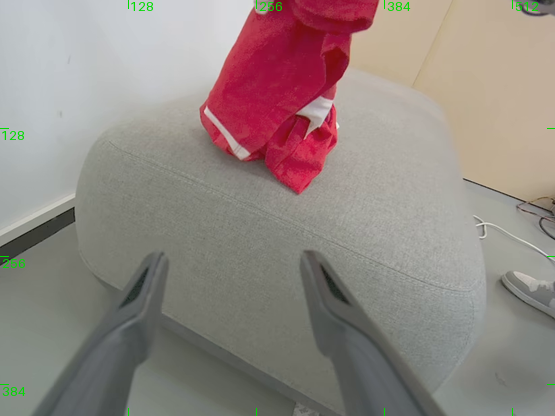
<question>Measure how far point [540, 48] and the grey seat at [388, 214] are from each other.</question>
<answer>1478 millimetres</answer>
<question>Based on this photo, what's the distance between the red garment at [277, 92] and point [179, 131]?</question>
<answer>Just about 156 millimetres.</answer>
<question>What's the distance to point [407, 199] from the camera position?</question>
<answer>Its depth is about 429 millimetres.</answer>
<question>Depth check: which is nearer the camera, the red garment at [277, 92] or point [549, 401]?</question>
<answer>Closer: the red garment at [277, 92]</answer>
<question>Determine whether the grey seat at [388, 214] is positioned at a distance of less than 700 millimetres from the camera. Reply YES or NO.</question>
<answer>YES</answer>
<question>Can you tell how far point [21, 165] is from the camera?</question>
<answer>Its depth is about 525 millimetres.</answer>
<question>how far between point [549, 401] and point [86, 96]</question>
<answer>Roughly 1117 millimetres.</answer>
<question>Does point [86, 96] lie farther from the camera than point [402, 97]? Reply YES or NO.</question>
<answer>NO</answer>
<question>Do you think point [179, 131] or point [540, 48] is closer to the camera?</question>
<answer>Point [179, 131] is closer.</answer>
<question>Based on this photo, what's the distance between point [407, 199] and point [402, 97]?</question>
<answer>I'd say 509 millimetres.</answer>
